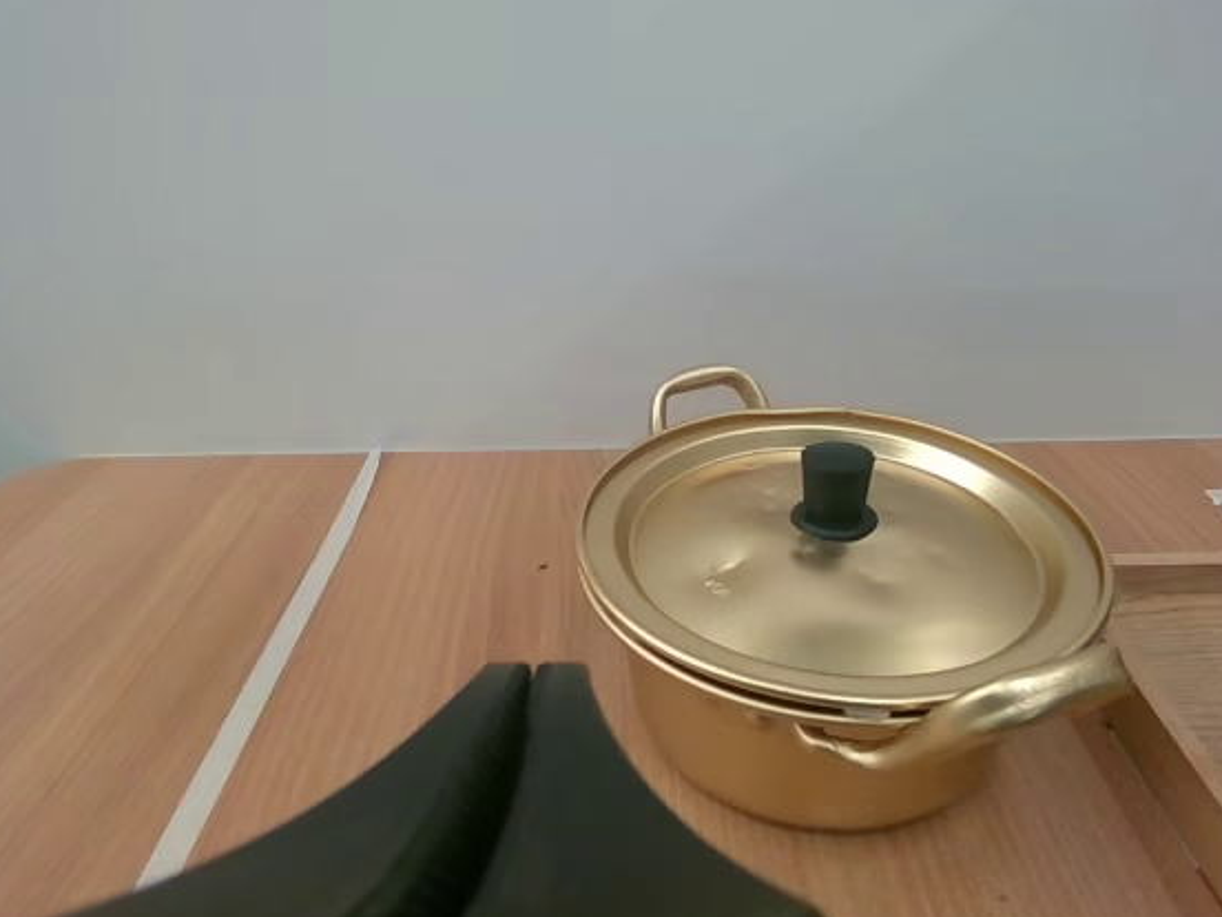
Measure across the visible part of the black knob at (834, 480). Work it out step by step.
Real size ~ 3.3 cm
Endpoints: (834, 441), (834, 541)
Size in pixels = 541 - 441 = 100 px
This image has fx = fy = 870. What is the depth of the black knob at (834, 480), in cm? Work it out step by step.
Distance from the camera = focal length * real size / size in pixels = 870 * 3.3 / 100 = 28.7 cm
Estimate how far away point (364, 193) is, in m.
0.43
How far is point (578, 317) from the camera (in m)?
0.47
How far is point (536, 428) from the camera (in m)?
0.50
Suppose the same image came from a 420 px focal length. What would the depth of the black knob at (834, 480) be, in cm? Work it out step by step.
Distance from the camera = focal length * real size / size in pixels = 420 * 3.3 / 100 = 13.9 cm
